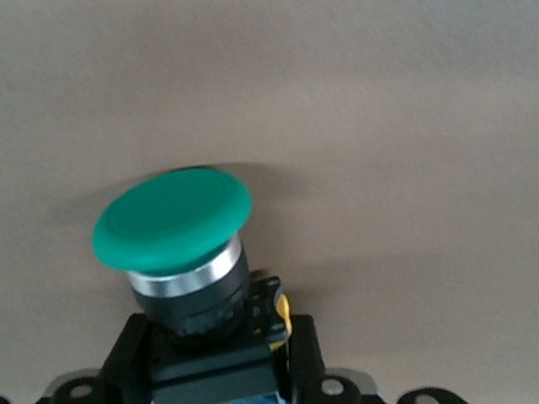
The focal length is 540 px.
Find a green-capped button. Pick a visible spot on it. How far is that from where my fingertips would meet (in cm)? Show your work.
Where the fingertips would meet: at (222, 344), depth: about 16.4 cm
Green-capped button: at (163, 228), depth: about 11.8 cm
Ahead = object depth - fingertip depth = 11.8 - 16.4 = -4.6 cm
Right of the fingertips: about -1.0 cm
Down from the fingertips: about -4.3 cm
Distance = sqrt(ahead^2 + right^2 + down^2) = sqrt((-4.6)^2 + (-1.0)^2 + (-4.3)^2) = 6.4 cm
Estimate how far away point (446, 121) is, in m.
0.144
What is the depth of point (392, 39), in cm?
13.6
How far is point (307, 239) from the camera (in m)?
0.153
